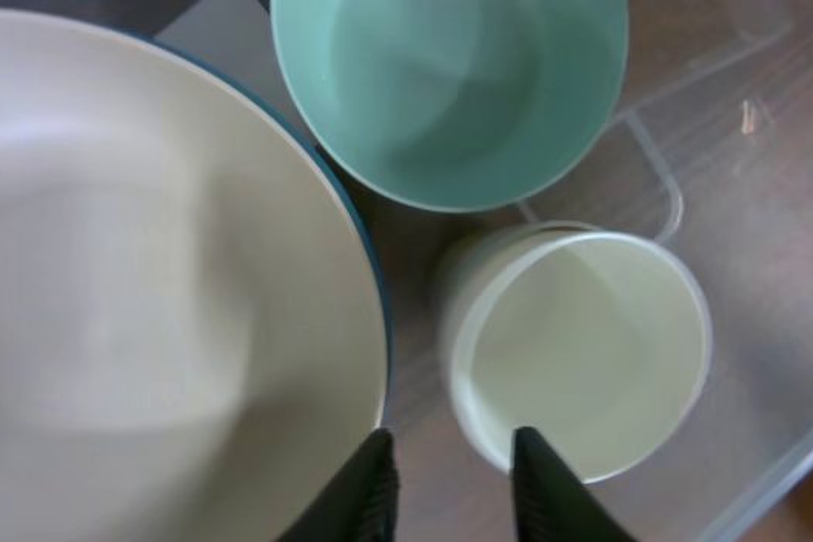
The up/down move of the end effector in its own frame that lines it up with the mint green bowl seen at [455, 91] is 5 cm up.
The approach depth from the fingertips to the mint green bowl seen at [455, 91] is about 15 cm.
